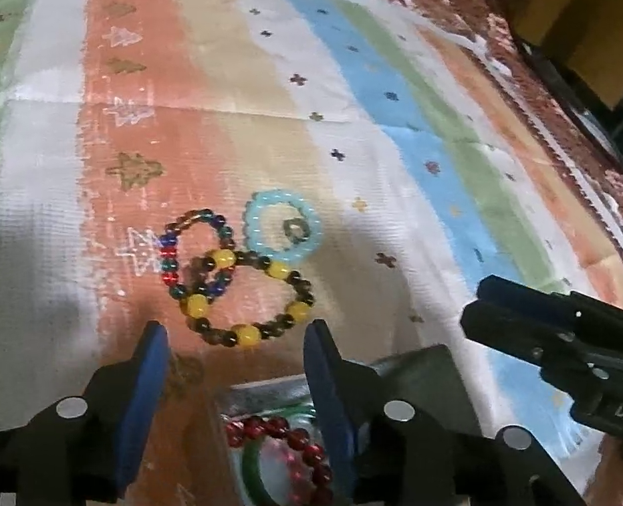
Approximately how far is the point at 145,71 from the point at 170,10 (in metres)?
0.153

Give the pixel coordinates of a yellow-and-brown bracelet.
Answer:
(298, 310)

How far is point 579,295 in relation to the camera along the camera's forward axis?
0.204 meters

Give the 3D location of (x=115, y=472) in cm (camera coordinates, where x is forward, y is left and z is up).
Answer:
(6.1, 3.4, -4.1)

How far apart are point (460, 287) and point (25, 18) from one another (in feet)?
1.731

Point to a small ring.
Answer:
(298, 230)

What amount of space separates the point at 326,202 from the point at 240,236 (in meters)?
0.093

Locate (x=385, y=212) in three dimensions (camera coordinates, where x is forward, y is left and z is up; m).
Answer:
(0.380, -0.070, 0.037)

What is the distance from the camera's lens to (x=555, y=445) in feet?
1.053

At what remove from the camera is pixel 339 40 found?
56.3cm

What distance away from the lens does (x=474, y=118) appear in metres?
0.639

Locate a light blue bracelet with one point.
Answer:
(281,196)

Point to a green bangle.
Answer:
(251, 467)

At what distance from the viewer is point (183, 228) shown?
0.271 m

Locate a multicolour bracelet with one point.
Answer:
(169,260)

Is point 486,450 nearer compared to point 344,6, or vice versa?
point 486,450

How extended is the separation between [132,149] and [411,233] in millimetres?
256

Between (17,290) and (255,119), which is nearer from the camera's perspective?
(17,290)

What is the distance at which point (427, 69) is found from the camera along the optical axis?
0.667 metres

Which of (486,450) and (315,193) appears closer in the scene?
(486,450)

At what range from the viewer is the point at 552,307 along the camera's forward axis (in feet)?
0.631

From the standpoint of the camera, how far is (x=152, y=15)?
40.3 centimetres
